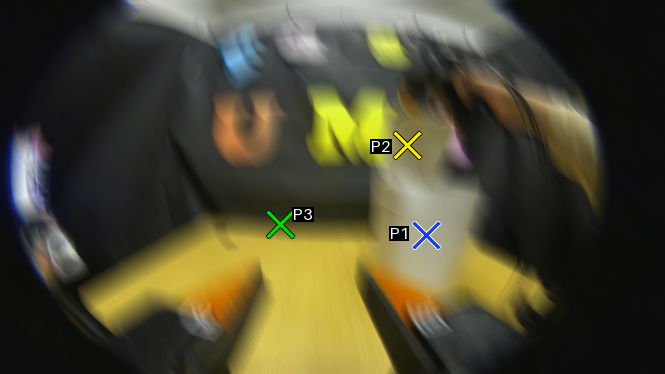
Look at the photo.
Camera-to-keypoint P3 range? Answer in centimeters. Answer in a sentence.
The camera's distance to keypoint P3 comes out to 73.0 cm.
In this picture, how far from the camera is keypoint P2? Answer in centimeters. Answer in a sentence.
Relative to the camera, keypoint P2 sits at a depth of 40.5 cm.
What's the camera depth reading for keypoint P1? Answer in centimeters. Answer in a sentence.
The distance from the camera to keypoint P1 is 27.9 cm.
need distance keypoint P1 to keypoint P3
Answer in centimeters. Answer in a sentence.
In the real scene, keypoint P1 and keypoint P3 are separated by 57.8 cm, point to point.
